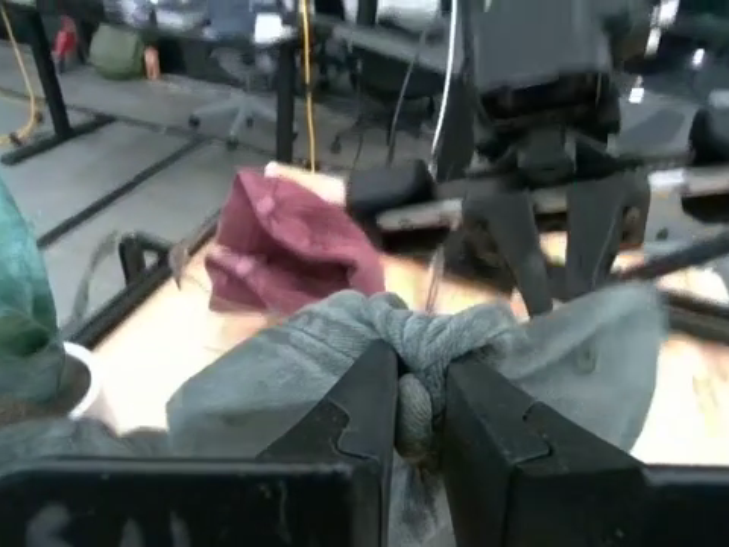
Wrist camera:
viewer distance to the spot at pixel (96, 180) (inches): 109
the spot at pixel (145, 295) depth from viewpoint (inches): 23
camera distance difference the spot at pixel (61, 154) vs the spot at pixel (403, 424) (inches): 115
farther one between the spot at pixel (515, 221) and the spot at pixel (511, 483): spot at pixel (515, 221)
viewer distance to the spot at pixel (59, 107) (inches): 124
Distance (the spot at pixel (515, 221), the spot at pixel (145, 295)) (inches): 19
